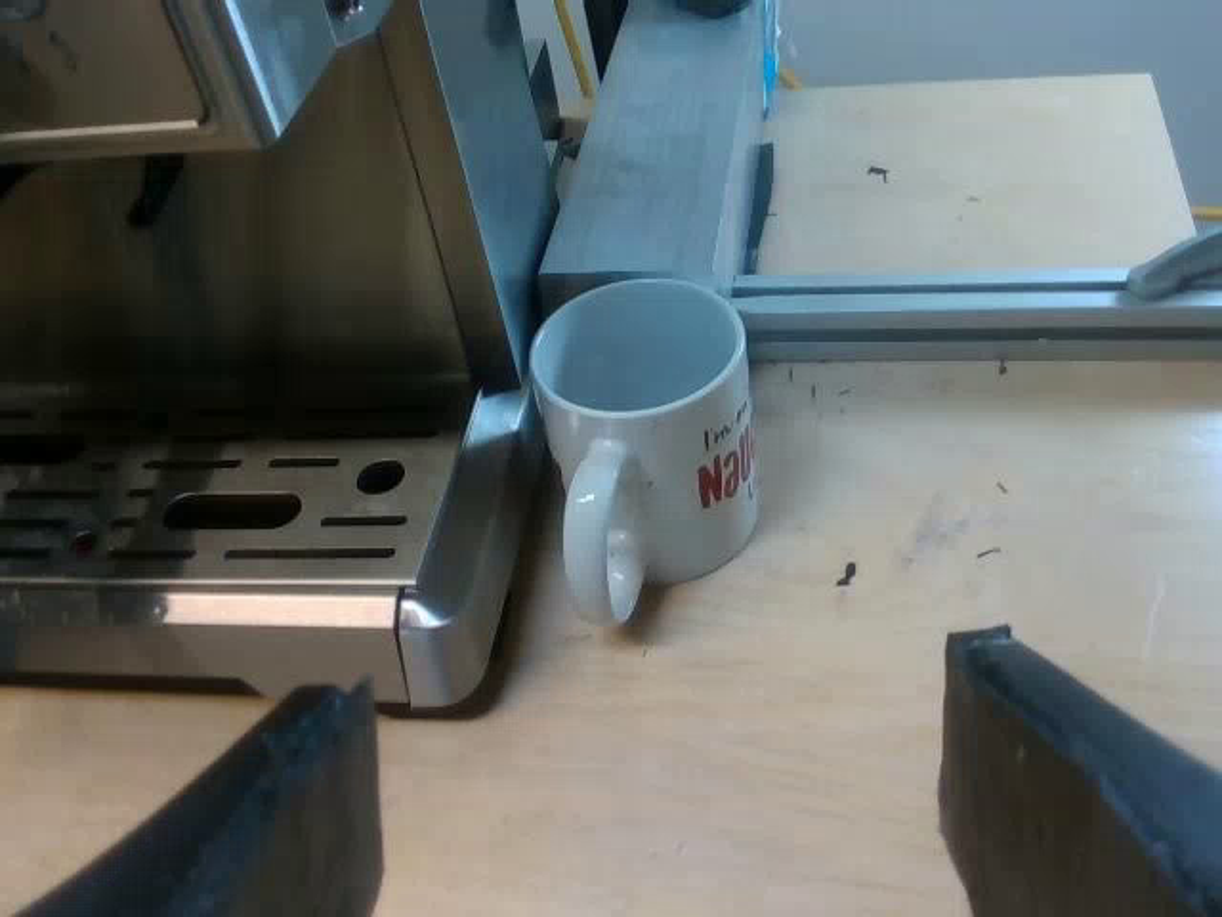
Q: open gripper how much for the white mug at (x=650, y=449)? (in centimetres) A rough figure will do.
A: I'd say 8 centimetres.
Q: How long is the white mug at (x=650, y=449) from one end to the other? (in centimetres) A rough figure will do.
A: I'd guess 12 centimetres.
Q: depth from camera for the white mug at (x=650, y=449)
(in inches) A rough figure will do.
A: Estimated at 16 inches.
